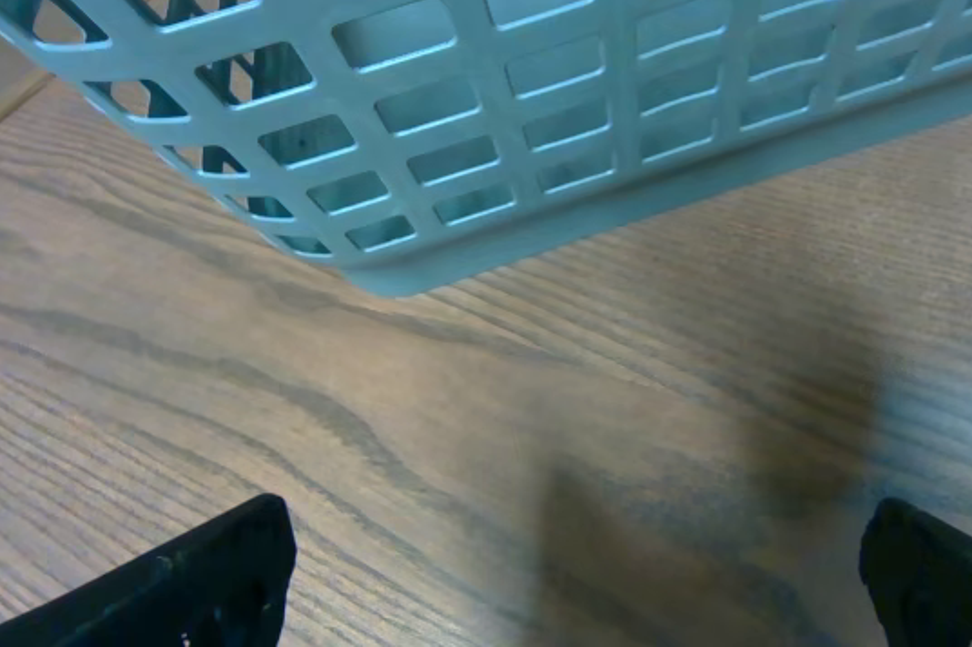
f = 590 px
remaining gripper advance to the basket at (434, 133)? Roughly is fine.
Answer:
Around 10 centimeters forward.
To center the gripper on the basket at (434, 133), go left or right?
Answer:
That's left.
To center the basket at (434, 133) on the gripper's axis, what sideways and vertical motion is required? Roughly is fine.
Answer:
It's 4 centimeters left and 5 centimeters up.
